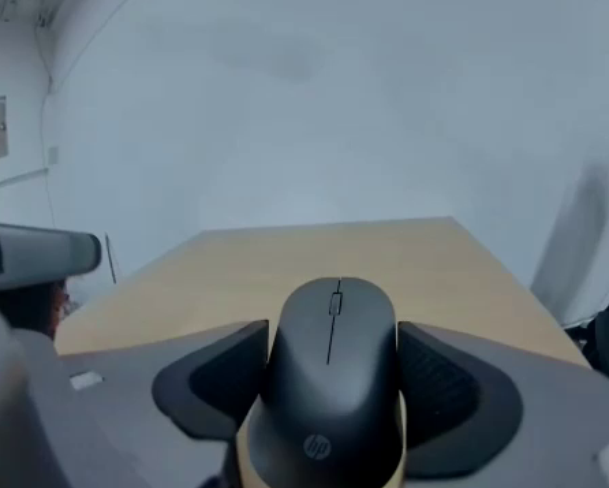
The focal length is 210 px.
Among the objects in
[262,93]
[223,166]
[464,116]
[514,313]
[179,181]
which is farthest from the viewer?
[179,181]

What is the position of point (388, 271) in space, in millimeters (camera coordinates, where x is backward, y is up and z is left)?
(-400, -58, -170)

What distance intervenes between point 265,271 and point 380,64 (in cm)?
67.4

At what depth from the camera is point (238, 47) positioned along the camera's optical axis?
54.6 centimetres

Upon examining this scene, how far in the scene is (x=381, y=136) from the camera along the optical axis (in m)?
0.555

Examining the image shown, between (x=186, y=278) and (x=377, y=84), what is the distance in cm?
77.3

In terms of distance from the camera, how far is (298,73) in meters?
0.541

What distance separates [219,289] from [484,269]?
562mm

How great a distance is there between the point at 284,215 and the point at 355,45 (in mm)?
620

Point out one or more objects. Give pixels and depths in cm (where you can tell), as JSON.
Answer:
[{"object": "table", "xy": [310, 256], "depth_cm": 51.8}, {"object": "computer mouse", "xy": [331, 412]}]

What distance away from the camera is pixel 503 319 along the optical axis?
0.722 feet

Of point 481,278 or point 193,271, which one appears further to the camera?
point 193,271

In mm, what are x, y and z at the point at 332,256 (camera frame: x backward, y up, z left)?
(-498, -30, -67)

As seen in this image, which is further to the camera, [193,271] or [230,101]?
[230,101]

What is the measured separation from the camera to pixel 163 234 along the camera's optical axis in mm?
1014

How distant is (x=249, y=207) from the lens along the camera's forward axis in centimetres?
79.1

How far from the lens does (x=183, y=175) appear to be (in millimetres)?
825

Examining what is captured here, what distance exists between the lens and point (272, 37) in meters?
0.506
